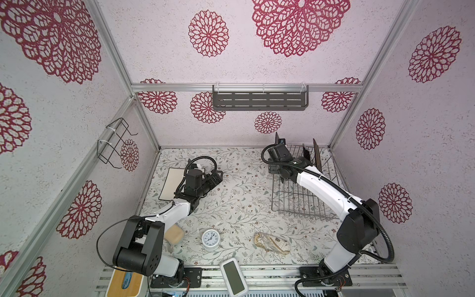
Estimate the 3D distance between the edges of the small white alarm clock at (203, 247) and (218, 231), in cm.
9.0
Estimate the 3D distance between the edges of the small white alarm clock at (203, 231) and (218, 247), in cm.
9.6
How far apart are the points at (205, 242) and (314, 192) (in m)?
0.520
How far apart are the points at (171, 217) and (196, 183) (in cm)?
18.4
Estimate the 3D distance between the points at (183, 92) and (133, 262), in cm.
82.3
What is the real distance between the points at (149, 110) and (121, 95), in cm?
17.6
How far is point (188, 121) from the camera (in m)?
1.122
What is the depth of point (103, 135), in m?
0.763
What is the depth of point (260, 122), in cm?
114.2
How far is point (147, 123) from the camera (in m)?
1.096
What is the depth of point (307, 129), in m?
1.175
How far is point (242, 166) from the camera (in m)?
1.138
